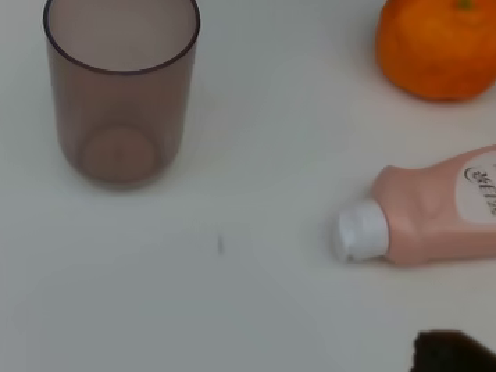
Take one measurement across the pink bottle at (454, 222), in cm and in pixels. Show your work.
Actual span ~ 4.9 cm
Edge pixels: (447, 160), (459, 259)
Span in the image = sqrt((459 - 447)**2 + (259 - 160)**2) = 100 px
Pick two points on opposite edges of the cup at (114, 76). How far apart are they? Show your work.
Actual span ~ 6.4 cm
Edge pixels: (50, 76), (191, 76)
Span in the image = 191 - 50 = 141 px
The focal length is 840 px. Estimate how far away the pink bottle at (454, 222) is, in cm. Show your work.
Depth = focal length * actual span / span in the image = 840 * 4.9 / 100 = 41.2 cm
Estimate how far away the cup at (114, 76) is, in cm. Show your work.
Depth = focal length * actual span / span in the image = 840 * 6.4 / 141 = 38.1 cm
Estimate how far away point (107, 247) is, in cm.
42.3
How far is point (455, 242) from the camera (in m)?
0.40
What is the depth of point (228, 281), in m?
0.41
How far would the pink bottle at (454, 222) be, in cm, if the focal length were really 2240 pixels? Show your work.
Depth = focal length * actual span / span in the image = 2240 * 4.9 / 100 = 109.8 cm
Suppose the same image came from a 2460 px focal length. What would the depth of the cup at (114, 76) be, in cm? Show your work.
Depth = focal length * actual span / span in the image = 2460 * 6.4 / 141 = 111.7 cm
